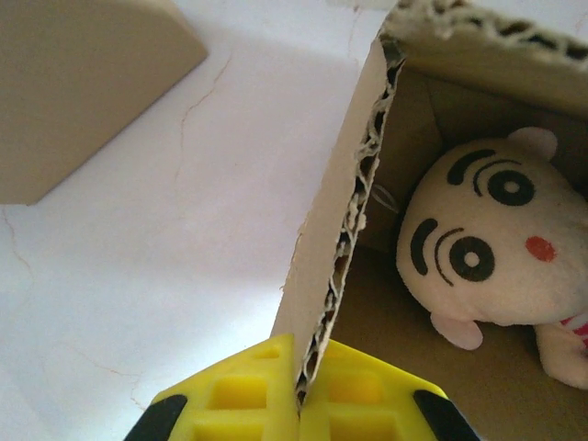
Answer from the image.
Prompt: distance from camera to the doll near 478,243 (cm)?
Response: 18.0 centimetres.

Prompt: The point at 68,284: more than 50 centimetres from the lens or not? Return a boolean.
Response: False

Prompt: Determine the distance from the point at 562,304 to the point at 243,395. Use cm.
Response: 16.1 centimetres.

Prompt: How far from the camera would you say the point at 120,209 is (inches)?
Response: 13.3 inches.

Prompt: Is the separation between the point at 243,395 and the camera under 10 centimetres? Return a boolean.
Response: True

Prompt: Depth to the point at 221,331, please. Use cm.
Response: 33.2 centimetres.

